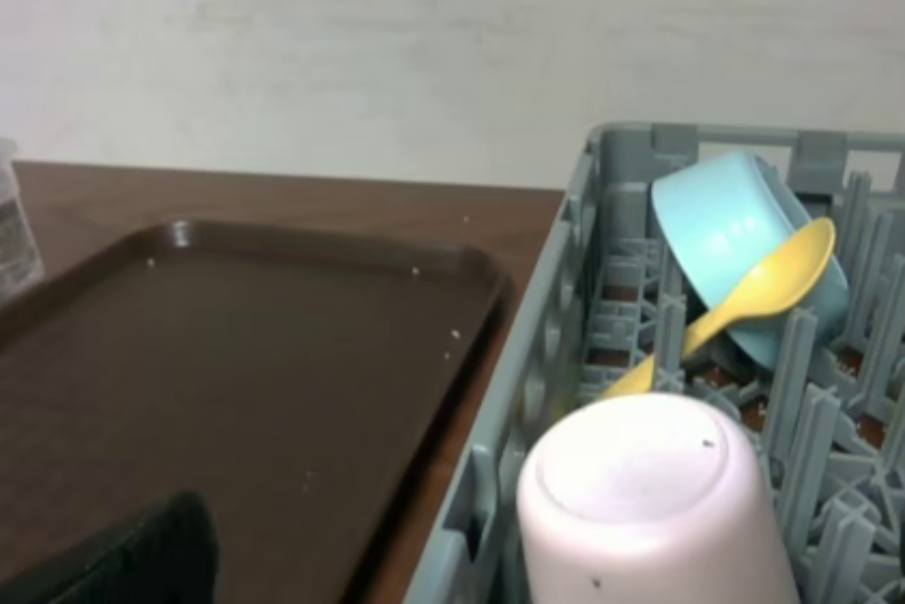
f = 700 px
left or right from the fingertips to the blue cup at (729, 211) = right
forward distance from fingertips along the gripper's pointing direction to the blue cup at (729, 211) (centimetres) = 24
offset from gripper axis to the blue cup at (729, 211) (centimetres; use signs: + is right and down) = [+8, +3]
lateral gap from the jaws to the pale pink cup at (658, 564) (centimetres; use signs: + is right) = +2
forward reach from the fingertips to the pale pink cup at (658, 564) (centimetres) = 3
